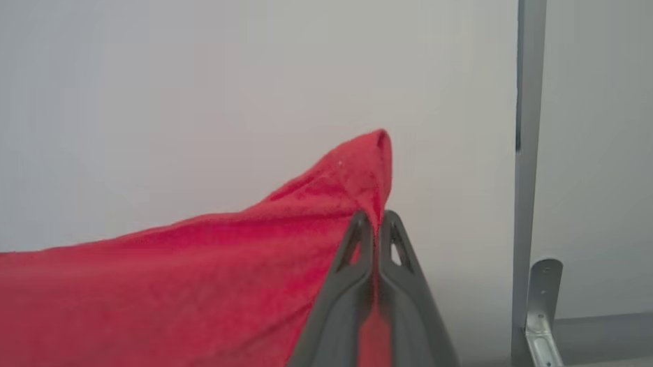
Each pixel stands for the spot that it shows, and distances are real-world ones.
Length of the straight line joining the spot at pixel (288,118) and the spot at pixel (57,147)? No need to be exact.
24 cm.

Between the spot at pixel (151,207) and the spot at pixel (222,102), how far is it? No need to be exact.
16 cm.

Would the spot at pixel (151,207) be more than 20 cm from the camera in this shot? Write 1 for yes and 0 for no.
1

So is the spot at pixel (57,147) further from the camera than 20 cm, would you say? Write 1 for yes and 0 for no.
1

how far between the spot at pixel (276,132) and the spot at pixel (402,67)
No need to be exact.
13 cm.

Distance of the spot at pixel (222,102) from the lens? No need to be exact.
32 cm.

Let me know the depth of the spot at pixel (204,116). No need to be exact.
34 cm.

